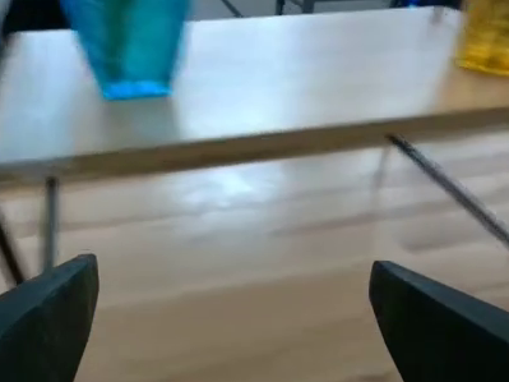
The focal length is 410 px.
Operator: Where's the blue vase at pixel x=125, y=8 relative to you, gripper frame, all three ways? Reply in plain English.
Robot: 0.050 m left, 0.079 m up and 0.136 m forward, gripper frame.
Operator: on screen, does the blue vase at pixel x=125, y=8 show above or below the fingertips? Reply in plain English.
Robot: In the frame, the blue vase at pixel x=125, y=8 is above the fingertips.
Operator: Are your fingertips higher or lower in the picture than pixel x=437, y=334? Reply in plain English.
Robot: In the picture, the fingertips appear higher than pixel x=437, y=334.
